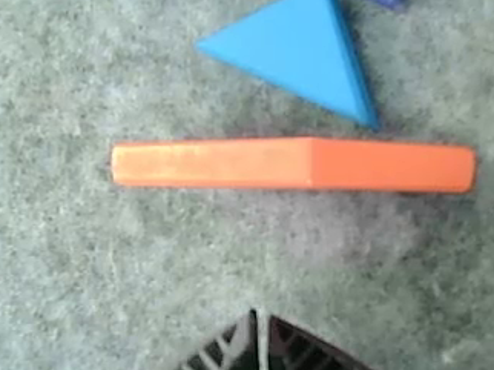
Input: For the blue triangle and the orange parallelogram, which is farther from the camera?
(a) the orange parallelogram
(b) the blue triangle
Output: b
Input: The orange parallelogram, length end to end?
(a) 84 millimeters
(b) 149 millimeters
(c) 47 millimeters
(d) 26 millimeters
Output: a
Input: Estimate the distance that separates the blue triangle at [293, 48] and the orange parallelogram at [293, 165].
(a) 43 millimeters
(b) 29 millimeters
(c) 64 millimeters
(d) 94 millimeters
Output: a
